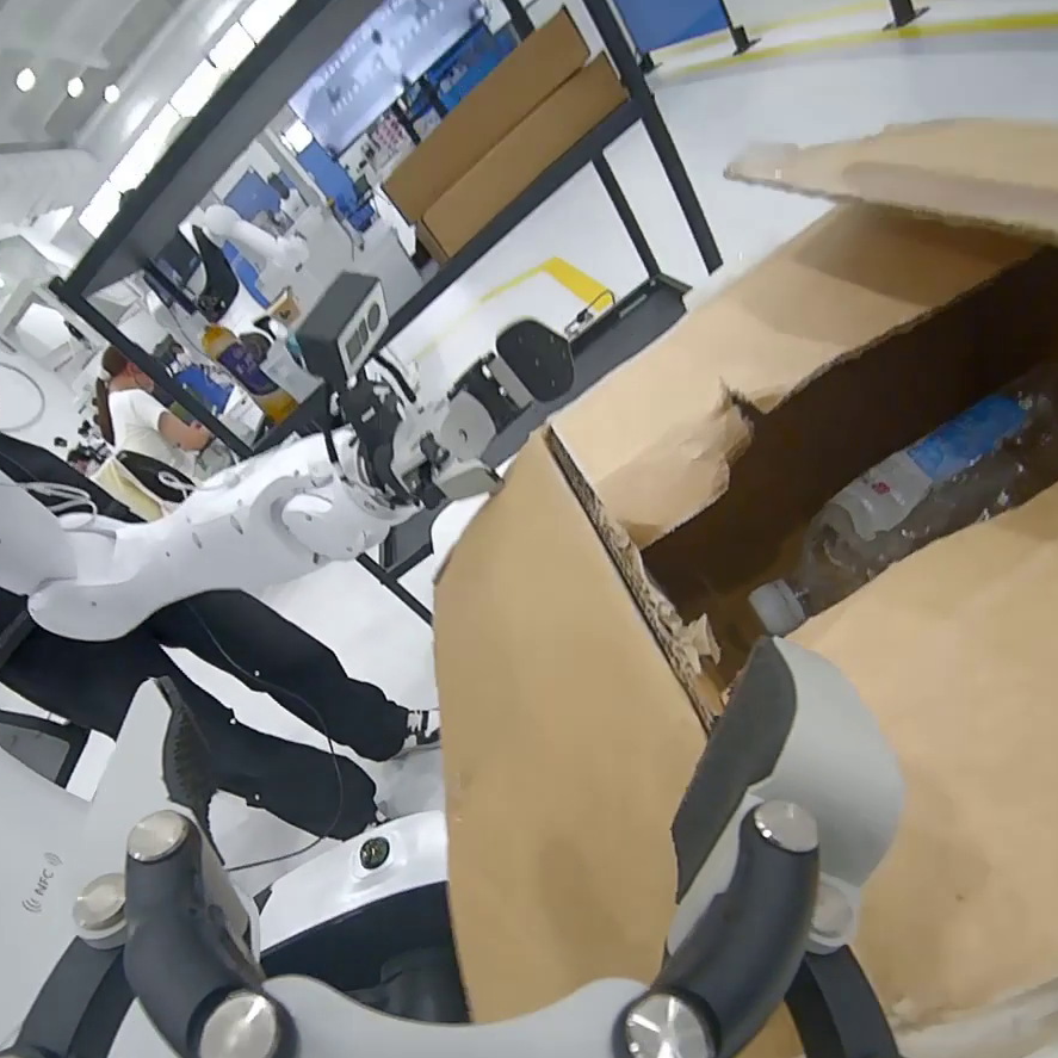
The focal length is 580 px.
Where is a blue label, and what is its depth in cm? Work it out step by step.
Location: (966, 438)
Opposite edges: (921, 468), (1019, 405)
Apparent size = sqrt((1019 - 921)**2 + (468 - 405)**2) = 117 px
Real size ~ 5.2 cm
Distance from the camera = focal length * real size / apparent size = 580 * 5.2 / 117 = 25.8 cm
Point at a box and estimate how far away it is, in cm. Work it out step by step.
Location: (552, 54)
Opposite edges: (394, 203), (577, 30)
Apparent size = sqrt((577 - 394)**2 + (203 - 30)**2) = 252 px
Real size ~ 31.0 cm
Distance from the camera = focal length * real size / apparent size = 580 * 31.0 / 252 = 71.3 cm
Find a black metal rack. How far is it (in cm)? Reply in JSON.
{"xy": [320, 18], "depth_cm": 63.8}
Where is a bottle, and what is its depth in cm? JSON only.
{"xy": [1029, 434], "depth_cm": 26.1}
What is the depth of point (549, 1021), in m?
0.060
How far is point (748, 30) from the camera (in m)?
2.669
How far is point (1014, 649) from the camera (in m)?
0.137
